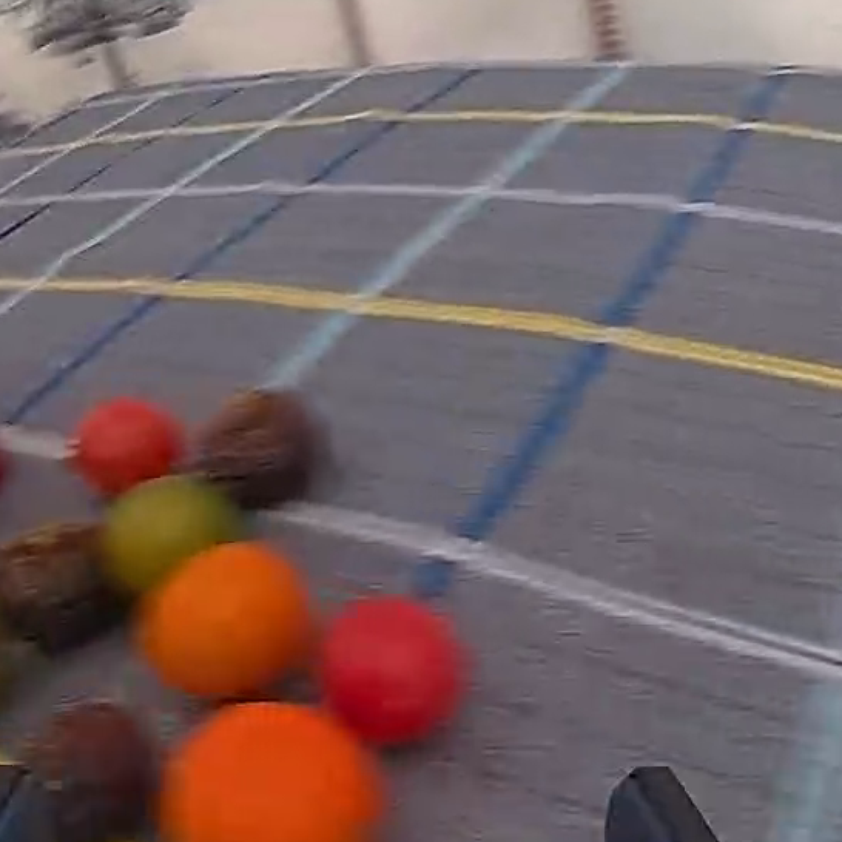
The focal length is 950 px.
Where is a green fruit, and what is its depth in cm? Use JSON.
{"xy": [158, 523], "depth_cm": 23.3}
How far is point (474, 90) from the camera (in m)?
0.542
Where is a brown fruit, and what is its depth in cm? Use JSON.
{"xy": [259, 447], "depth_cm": 26.6}
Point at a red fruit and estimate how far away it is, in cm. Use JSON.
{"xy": [389, 663], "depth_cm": 18.8}
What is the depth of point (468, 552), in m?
0.241
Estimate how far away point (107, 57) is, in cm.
146.1
